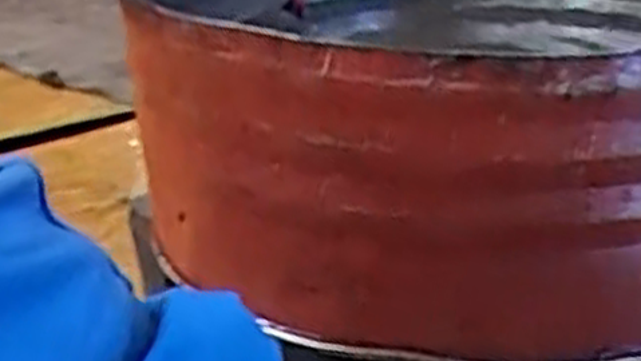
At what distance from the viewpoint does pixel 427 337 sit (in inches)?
22.65

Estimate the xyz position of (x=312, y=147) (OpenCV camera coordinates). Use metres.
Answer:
(-0.004, -0.018, 0.551)

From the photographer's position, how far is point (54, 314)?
0.841 feet

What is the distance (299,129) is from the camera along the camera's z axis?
55.2cm

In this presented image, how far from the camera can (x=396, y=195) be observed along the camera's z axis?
543 millimetres

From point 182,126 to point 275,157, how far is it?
0.079 metres

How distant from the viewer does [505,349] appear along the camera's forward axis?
578mm

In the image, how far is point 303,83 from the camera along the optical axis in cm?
53.9

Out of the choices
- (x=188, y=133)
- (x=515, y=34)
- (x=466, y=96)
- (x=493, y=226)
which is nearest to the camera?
(x=466, y=96)

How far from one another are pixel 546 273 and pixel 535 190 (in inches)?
2.45

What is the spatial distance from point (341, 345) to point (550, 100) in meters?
0.215

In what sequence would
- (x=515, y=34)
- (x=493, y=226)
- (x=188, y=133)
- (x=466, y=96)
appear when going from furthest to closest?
1. (x=515, y=34)
2. (x=188, y=133)
3. (x=493, y=226)
4. (x=466, y=96)

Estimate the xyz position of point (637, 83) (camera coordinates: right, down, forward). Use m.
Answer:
(0.168, -0.053, 0.507)

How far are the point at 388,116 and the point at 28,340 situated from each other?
29.6 centimetres

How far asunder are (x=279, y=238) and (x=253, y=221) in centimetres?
2.1

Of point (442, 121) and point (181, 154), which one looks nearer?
point (442, 121)

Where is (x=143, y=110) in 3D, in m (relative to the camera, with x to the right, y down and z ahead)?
(-0.113, -0.045, 0.672)

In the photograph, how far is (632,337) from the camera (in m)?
0.576

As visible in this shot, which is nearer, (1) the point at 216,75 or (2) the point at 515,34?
(1) the point at 216,75

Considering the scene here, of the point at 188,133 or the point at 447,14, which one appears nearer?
the point at 188,133

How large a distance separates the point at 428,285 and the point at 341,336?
0.070m

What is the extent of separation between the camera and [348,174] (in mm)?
545

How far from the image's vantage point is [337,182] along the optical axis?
55.0cm
